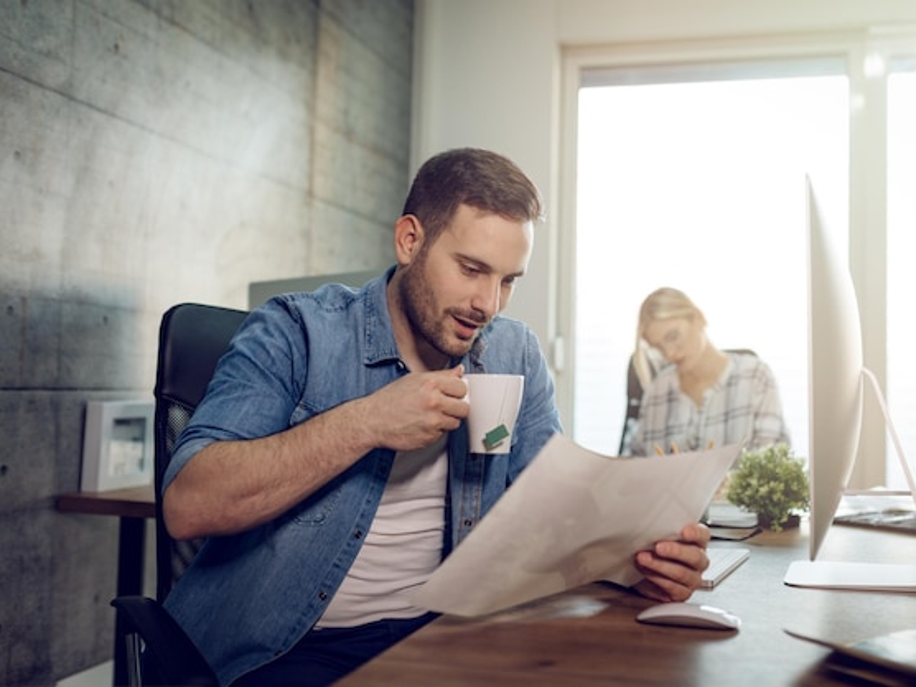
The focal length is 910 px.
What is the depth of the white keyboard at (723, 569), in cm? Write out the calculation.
Endpoints: (701, 588), (749, 550)
Physical size ≈ 8.0 cm
Size in the image = √((749 - 701)² + (588 - 550)²) = 61 px
Depth = focal length · physical size / size in the image = 910 · 8.0 / 61 = 119.3 cm
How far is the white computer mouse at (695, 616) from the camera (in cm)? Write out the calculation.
Endpoints: (640, 612), (740, 622)
Physical size ≈ 9.8 cm
Size in the image = √((740 - 640)² + (622 - 612)²) = 100 px
Depth = focal length · physical size / size in the image = 910 · 9.8 / 100 = 89.2 cm
